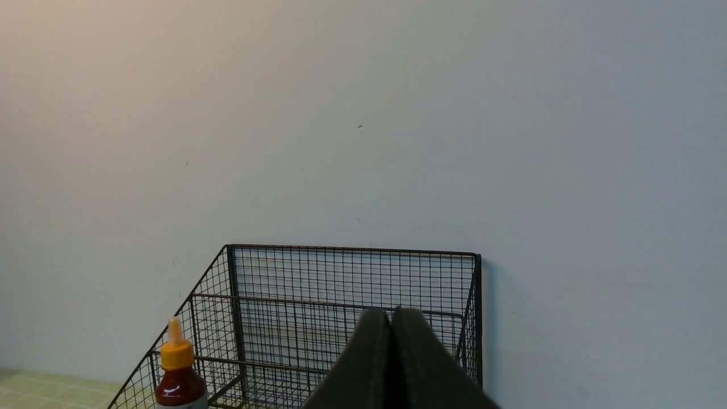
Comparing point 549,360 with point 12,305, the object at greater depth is point 12,305.
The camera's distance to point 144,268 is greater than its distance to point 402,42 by 20 cm.
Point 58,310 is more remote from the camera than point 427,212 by 23 cm.
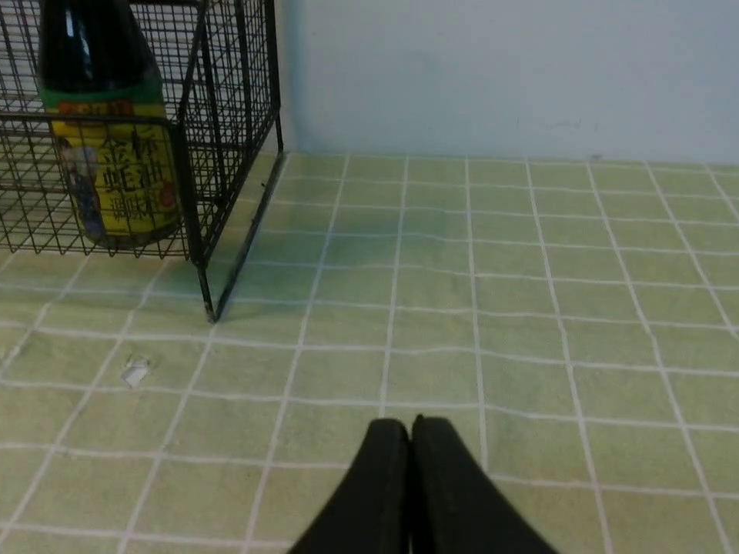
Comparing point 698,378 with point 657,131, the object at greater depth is point 657,131.
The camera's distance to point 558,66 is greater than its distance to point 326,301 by 12 cm.
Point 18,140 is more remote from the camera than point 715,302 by 15 cm.
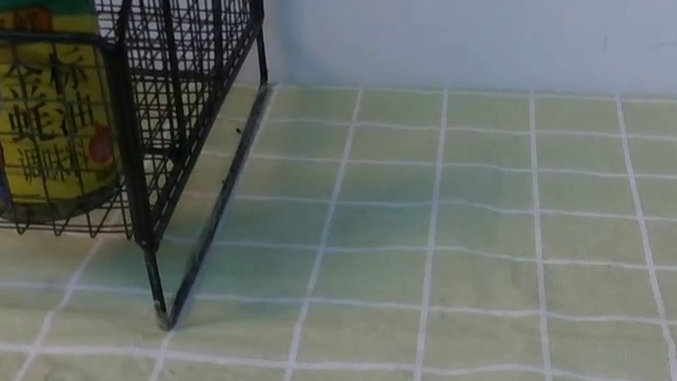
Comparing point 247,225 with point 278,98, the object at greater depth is point 278,98.
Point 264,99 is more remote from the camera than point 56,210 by 15 cm.
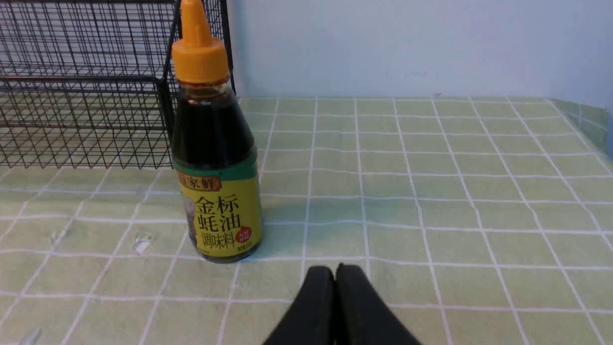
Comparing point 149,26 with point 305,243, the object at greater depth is point 149,26.
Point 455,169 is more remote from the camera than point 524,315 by 15 cm.
